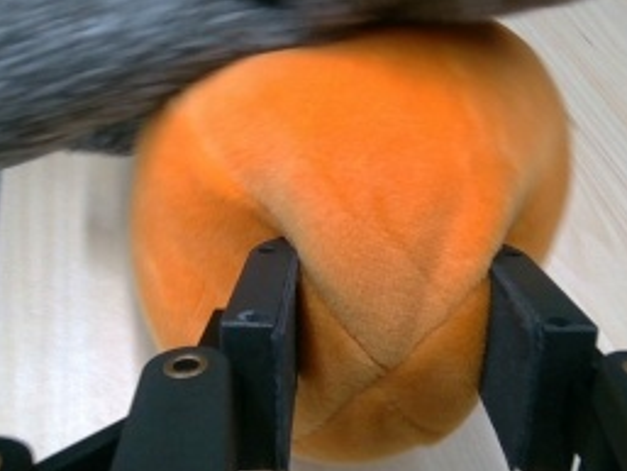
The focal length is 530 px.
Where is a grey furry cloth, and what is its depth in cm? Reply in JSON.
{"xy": [71, 32], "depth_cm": 11.6}
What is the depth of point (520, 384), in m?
0.076
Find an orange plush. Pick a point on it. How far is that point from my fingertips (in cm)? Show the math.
Where the fingertips would meet: pixel (373, 270), depth ≈ 11.2 cm
Orange plush: pixel (369, 147), depth ≈ 8.5 cm
Forward = object depth − fingertip depth = 8.5 − 11.2 = -2.7 cm
Right of the fingertips ≈ -0.3 cm
Down from the fingertips ≈ -2.1 cm
Distance = √(forward² + right² + down²) = √((-2.7)² + (-0.3)² + (-2.1)²) = 3.4 cm
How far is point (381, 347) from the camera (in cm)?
8.5
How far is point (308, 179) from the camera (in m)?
0.085
